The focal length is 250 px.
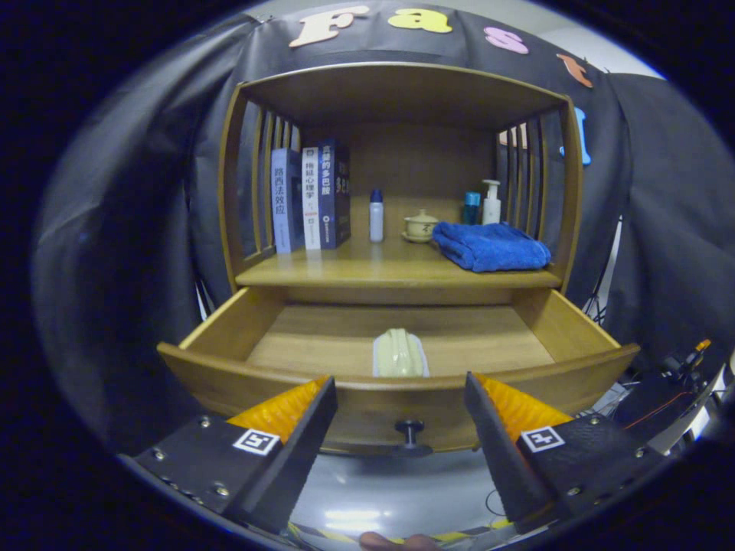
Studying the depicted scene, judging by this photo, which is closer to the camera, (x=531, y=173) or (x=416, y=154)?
(x=531, y=173)

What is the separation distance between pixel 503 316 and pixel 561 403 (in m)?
0.302

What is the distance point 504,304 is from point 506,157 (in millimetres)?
464

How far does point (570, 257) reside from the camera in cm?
30.9

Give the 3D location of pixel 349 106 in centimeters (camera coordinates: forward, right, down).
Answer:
(44.1, -5.9, -43.7)

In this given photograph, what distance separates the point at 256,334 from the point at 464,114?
68.0 cm

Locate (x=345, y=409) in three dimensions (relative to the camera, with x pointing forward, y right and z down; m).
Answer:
(0.165, -0.020, 0.116)

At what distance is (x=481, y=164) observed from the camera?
0.585 metres

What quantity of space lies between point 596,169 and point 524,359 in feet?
2.895

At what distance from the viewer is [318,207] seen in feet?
1.660

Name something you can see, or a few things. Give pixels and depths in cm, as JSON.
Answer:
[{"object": "countertop", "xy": [368, 270], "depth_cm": 39.3}, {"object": "small white bottle", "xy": [376, 216], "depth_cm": 57.8}, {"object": "wooden drawer", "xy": [230, 325], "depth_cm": 31.0}, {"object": "saucer", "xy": [416, 239], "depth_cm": 57.0}, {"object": "folded blue towel", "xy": [492, 247], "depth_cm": 35.8}]

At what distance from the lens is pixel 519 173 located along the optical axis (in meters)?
0.461

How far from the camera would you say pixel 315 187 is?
0.491 m

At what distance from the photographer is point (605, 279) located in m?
0.813

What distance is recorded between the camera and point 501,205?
1.870ft

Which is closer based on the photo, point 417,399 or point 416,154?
point 417,399

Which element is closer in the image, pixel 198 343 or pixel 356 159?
pixel 198 343

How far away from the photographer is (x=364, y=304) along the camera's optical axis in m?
0.524
